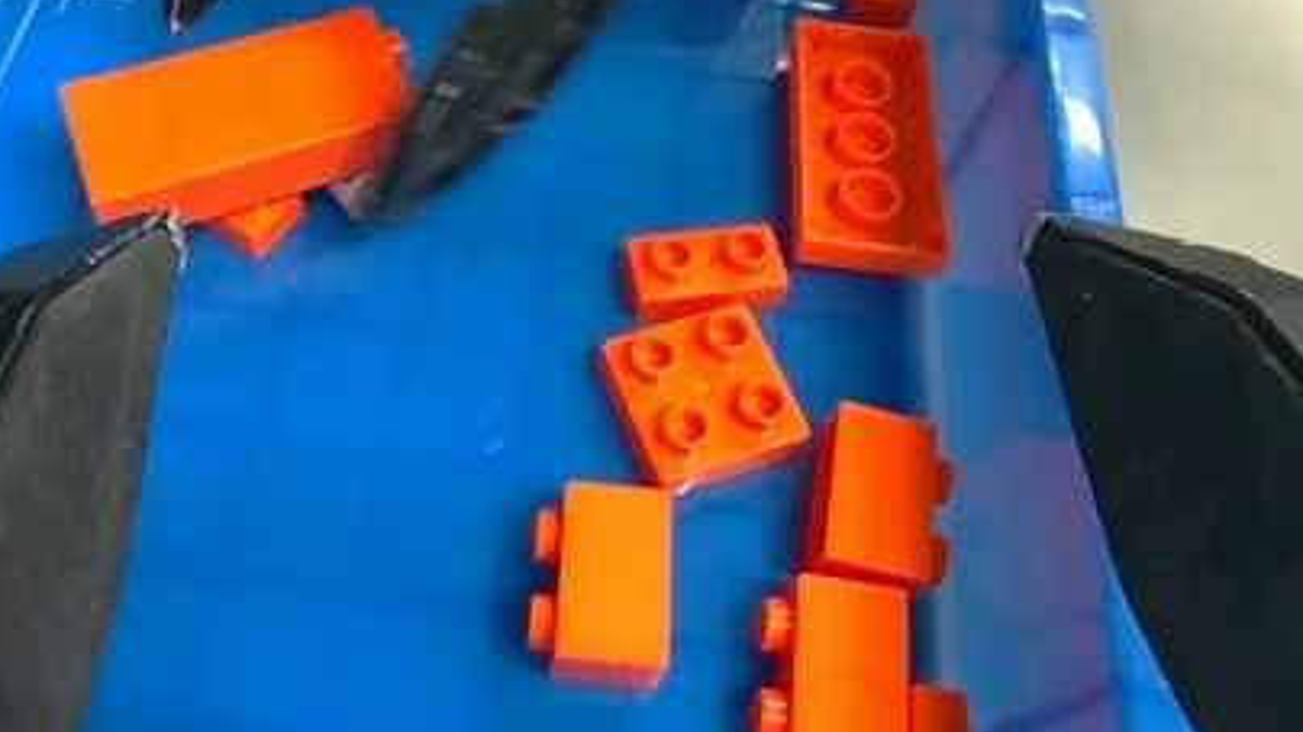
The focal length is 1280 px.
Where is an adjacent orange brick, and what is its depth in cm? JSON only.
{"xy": [607, 617], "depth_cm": 20.0}
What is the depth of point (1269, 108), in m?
0.30
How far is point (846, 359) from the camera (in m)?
0.24
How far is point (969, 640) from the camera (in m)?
0.20
